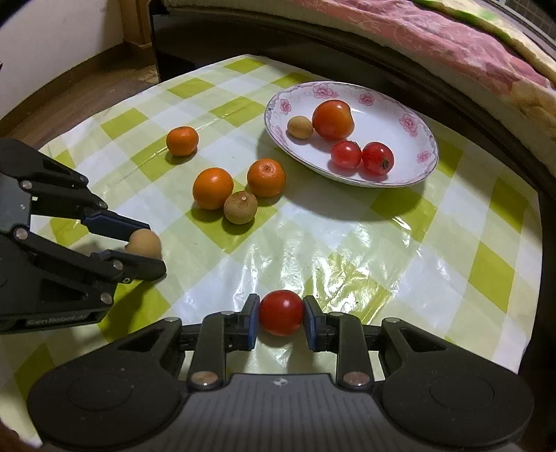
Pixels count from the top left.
Input: Looking at the cherry tomato at <281, 312>, would the plate at <429, 153> have to come closer to the camera or go farther from it to end up there?
Output: closer
Input: The big tomato at <333, 119> doesn't move. Which way, right or left, does the plate at <429, 153> need to travel in the image to reach it?
Output: left
Input: in this photo, which way does the cherry tomato at <281, 312> have to slide to end up at the plate at <429, 153>: right or left?
Output: right
Input: Assess: is the darker longan at <240, 207> too wide for a finger spread of 1 cm? (Y/N)
Output: Y.
Input: For moving the cherry tomato at <281, 312> to the big tomato at <333, 119>, state the direction in the image: up or down.
Output: up
Input: The cherry tomato at <281, 312> is fixed. To meet it, should the big tomato at <333, 119> go farther from the camera or closer to the camera? Reply with one of those two words.
Output: closer
Input: Could you check if the darker longan at <240, 207> is to the left or right of the plate at <429, 153> in this image?
Output: left
